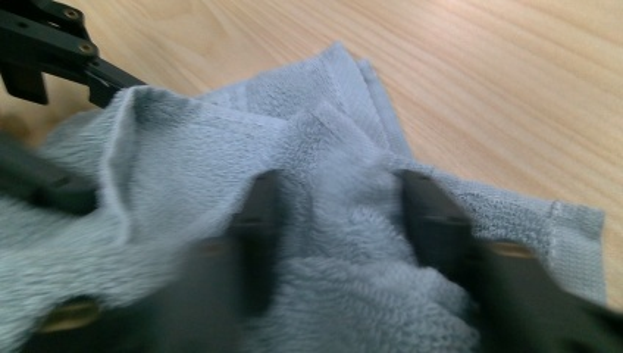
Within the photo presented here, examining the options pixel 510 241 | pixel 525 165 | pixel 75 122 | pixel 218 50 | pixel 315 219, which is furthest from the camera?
pixel 218 50

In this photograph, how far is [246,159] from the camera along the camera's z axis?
0.125m

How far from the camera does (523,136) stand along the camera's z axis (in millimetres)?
126

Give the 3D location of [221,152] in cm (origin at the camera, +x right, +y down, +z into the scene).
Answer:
(-3.6, -1.0, 13.1)

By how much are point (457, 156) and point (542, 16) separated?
8.9 cm

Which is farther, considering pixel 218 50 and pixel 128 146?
pixel 218 50

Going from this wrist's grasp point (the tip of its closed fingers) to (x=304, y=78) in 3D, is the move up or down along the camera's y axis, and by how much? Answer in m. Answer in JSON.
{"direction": "up", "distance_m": 0.057}

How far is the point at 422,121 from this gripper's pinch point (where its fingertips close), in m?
0.058

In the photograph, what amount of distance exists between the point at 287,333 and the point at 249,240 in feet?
0.100

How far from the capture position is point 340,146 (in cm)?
11.2

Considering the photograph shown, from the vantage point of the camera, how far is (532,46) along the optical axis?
0.144 meters

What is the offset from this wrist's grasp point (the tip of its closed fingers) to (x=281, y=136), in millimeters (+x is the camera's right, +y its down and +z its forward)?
(-20, -24, 11)

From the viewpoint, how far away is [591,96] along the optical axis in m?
0.128

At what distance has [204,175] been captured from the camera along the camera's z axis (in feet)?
0.406

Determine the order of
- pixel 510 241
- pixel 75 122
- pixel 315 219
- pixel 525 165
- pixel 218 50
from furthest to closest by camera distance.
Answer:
pixel 218 50
pixel 75 122
pixel 525 165
pixel 315 219
pixel 510 241

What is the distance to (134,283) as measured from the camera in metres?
0.091

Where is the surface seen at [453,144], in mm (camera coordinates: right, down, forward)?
(59, -13, 131)

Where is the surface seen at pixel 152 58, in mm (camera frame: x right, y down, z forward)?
(-102, -77, 204)

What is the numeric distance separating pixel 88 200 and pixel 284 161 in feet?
0.202

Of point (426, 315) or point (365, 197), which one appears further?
point (365, 197)

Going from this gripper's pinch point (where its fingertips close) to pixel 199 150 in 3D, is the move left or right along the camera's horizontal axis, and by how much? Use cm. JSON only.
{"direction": "left", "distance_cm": 5.5}

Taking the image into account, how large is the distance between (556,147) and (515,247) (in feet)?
0.251

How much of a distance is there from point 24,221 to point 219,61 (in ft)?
0.414

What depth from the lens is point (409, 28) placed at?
0.546 feet

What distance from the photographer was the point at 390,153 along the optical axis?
4.42 inches

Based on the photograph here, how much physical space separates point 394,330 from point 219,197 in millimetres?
72
